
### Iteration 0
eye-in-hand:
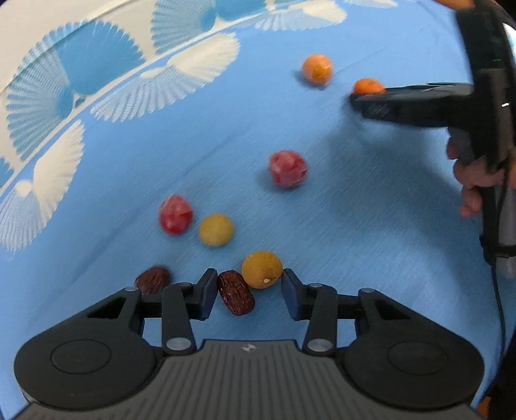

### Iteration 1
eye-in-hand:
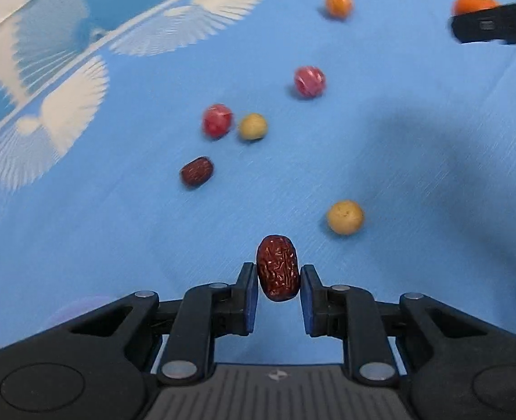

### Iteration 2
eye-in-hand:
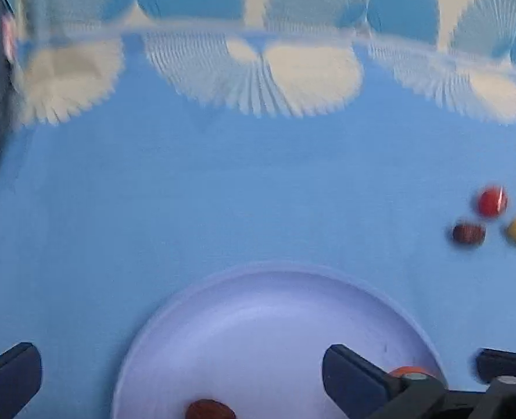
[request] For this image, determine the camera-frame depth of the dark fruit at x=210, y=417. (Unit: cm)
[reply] About 21.2 cm
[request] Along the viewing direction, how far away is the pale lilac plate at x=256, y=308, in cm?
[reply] About 27.3 cm
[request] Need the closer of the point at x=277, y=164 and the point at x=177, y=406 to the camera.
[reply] The point at x=177, y=406
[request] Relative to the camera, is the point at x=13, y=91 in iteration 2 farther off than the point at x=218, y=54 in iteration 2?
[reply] No
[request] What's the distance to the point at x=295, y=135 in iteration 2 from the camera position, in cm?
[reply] About 42.9 cm
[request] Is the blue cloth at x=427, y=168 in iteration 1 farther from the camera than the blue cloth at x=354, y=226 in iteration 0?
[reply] Yes
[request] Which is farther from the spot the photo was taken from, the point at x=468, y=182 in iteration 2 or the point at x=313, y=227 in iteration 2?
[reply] The point at x=468, y=182 in iteration 2
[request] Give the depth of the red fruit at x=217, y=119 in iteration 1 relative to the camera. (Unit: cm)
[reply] About 31.0 cm
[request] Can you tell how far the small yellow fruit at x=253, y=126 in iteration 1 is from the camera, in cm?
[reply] About 29.9 cm
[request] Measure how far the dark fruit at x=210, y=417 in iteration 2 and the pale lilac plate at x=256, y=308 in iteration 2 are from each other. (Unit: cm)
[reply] About 8.1 cm
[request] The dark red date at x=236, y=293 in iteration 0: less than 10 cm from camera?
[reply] No
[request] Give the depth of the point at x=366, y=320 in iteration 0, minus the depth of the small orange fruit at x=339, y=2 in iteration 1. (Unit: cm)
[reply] -27.9 cm
